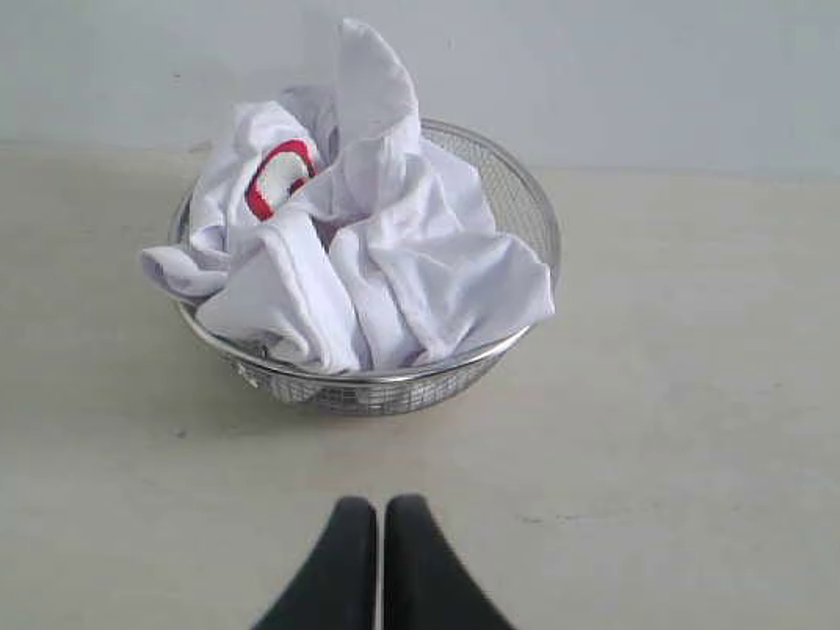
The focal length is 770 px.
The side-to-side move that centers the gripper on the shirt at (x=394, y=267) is 4 mm to the right.
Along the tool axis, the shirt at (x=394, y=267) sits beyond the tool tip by 236 mm.
